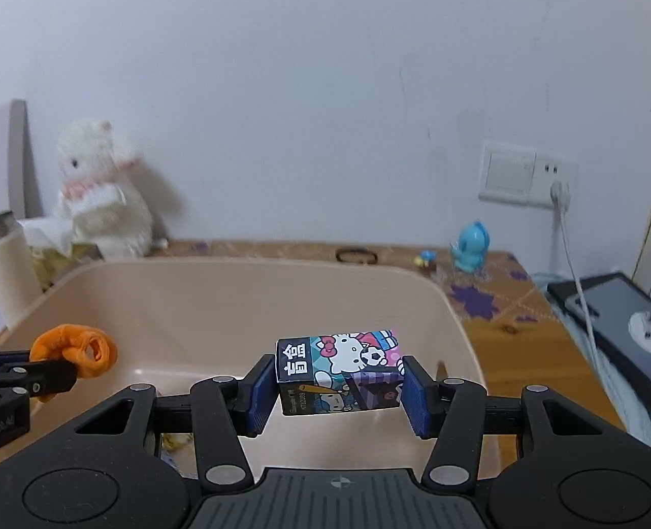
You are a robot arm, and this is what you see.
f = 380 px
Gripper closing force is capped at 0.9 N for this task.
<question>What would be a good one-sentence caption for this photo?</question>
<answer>A robotic gripper holds a small, colourful cartoon-print box over a beige bin.</answer>
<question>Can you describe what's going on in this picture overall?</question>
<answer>A black two-jawed gripper is in the foreground, above a large beige bin on a wooden surface against a pale wall. Around the bin are a white plush toy, a small blue figure and a wall socket with a white cable plugged in. An orange fabric loop hangs at the left side, near another black mechanical part.</answer>
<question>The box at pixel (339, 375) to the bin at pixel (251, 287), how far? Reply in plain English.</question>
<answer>That's roughly 6.9 inches.</answer>
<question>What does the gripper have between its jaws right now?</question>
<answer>A small Hello Kitty box</answer>
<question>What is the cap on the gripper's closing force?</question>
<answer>0.9 N</answer>
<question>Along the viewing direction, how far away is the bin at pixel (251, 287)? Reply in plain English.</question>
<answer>Roughly 11.1 inches.</answer>
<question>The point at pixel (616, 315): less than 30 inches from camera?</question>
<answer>yes</answer>
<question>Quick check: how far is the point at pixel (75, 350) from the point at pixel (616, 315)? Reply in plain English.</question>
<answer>Best guess: 26.3 inches.</answer>
